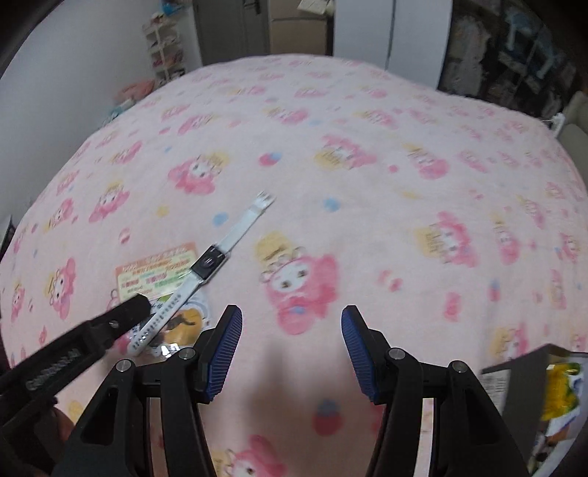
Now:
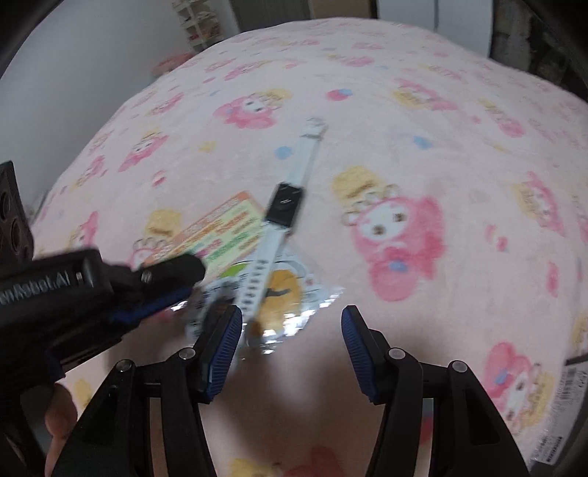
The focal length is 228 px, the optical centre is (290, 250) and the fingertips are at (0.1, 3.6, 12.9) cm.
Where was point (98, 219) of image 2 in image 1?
[76, 267]
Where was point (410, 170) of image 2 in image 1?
[317, 232]
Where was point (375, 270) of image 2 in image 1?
[281, 313]
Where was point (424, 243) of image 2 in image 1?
[320, 292]
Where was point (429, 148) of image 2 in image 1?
[338, 209]
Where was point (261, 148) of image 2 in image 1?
[203, 215]
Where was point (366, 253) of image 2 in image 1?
[276, 302]
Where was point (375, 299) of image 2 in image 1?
[281, 334]
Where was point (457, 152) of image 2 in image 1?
[365, 208]
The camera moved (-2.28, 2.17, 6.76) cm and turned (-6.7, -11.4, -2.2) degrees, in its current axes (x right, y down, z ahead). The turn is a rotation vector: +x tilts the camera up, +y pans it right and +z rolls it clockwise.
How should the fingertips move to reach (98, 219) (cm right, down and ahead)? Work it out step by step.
Same point in image 1: (76, 267)
Lens distortion: too large to triangulate
Depth ~ 20.2 cm
Right of the camera ~ -23.6 cm
Down from the camera ~ -3.8 cm
From the fingertips = (right, down, depth) - fingertips = (-23.6, -3.8, 20.2) - (0.1, 3.6, 12.9) = (-23.7, -7.4, 7.3) cm
Would the fingertips close on that exact spot? no
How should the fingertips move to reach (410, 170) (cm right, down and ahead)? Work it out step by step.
Same point in image 1: (317, 232)
Lens distortion: too large to triangulate
Depth ~ 16.1 cm
Right of the camera ~ 9.9 cm
Down from the camera ~ -6.7 cm
From the fingertips = (right, down, depth) - fingertips = (9.9, -6.7, 16.1) - (0.1, 3.6, 12.9) = (9.8, -10.3, 3.2) cm
Would the fingertips close on that exact spot? no
